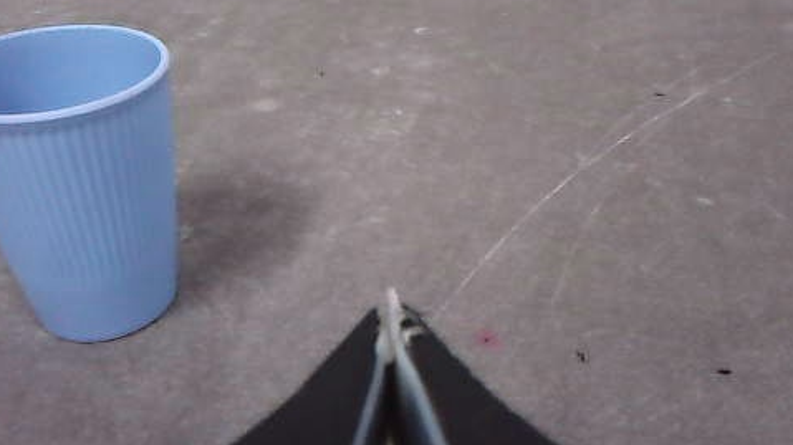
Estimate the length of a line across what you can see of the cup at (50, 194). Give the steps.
True span ≈ 12.1 cm
Opposite edges: (41, 28), (58, 334)
Span in the image = √((58 - 41)² + (334 - 28)²) = 306 px
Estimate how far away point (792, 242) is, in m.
0.347
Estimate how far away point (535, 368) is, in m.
0.285
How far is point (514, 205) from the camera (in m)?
0.376
